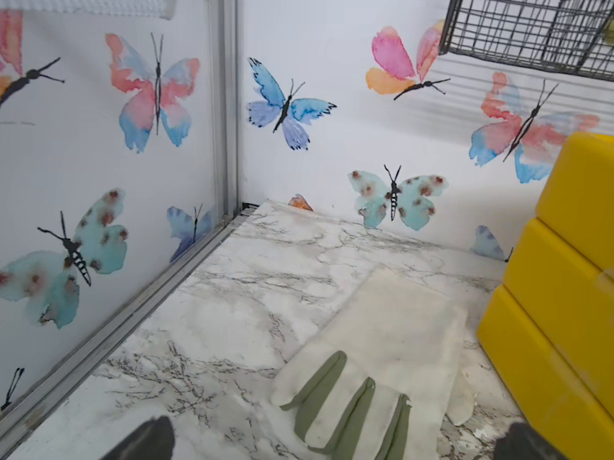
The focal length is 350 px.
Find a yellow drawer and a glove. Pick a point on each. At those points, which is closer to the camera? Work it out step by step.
Yellow drawer: at (561, 409), depth ≈ 27.2 cm
Glove: at (366, 384), depth ≈ 31.5 cm
Compare the depths: 27.2 < 31.5
Answer: yellow drawer
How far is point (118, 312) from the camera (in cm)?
42.1
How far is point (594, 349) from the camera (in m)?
0.247
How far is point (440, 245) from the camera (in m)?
0.565
